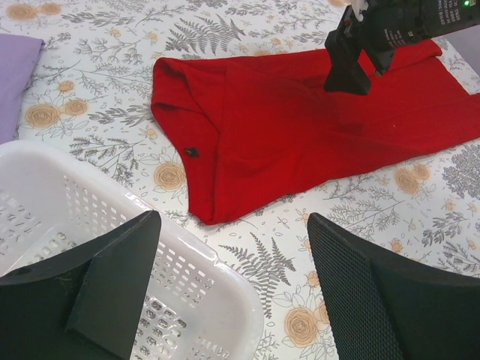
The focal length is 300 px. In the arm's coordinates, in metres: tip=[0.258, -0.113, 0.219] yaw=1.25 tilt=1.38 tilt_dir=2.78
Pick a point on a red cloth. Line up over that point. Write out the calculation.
Red cloth: pixel (271, 136)
Going straight down, the gripper lands at: (201, 264)
Error right in the picture ≈ 0.101 m
Error up in the picture ≈ 0.210 m
Picture right, in the arm's axes = (cos(yaw), sin(yaw)) = (cos(1.25), sin(1.25)) = (0.315, 0.949)
Picture up, in the arm's axes = (-sin(yaw), cos(yaw)) = (-0.949, 0.315)
Move = error right · picture right + error up · picture up = 0.101 · (0.315, 0.949) + 0.210 · (-0.949, 0.315) = (-0.167, 0.162) m
Target = tip + move = (0.258, -0.113) + (-0.167, 0.162) = (0.091, 0.049) m
Distance to move = √((-0.167)² + 0.162²) = 0.233 m
Lined up already (within 0.02 m)? 0.233 ≥ 0.02, so no
